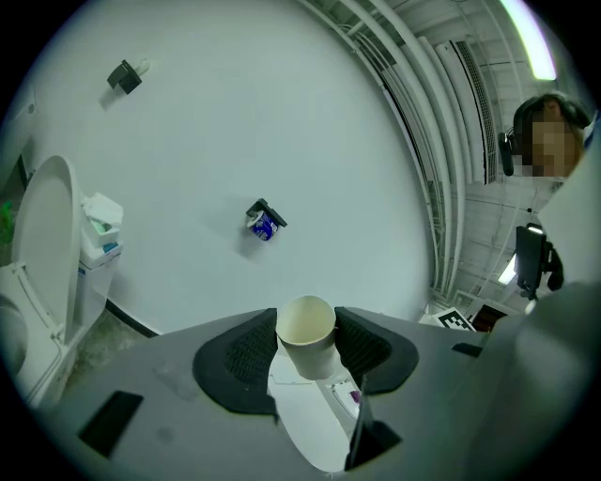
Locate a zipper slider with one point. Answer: I can't tell, because I don't see any zipper slider.
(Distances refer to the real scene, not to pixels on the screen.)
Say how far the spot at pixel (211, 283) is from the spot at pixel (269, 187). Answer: The 3D distance between the spot at pixel (211, 283) and the spot at pixel (269, 187) comes to 0.574 m.
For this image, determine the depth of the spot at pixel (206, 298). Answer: In camera coordinates, the spot at pixel (206, 298) has a depth of 0.643 m.
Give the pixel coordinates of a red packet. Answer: This image doesn't seem to have a red packet in it.
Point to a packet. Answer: (264, 226)
